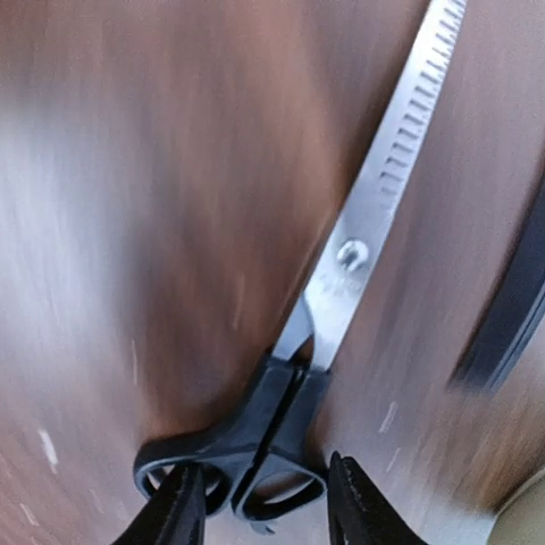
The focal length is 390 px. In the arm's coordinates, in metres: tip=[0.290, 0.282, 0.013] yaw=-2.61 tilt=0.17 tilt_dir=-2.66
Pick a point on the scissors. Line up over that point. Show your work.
Scissors: at (345, 284)
Where the gripper would land: (266, 476)
Gap right in the image ≈ 0.017 m
Gap up in the image ≈ 0.054 m
Image right, in the arm's axes = (cos(yaw), sin(yaw)) = (cos(-2.61), sin(-2.61)) = (-0.862, -0.507)
Image up, in the arm's axes = (-sin(yaw), cos(yaw)) = (0.507, -0.862)
Move = gap right * image right + gap up * image up = 0.017 * (-0.862, -0.507) + 0.054 * (0.507, -0.862) = (0.013, -0.055) m
New position = tip + move = (0.290, 0.282) + (0.013, -0.055) = (0.303, 0.227) m
Distance to move = sqrt(0.013^2 + (-0.055)^2) = 0.057 m
Already lined up (within 0.02 m)? 0.057 >= 0.02, so no
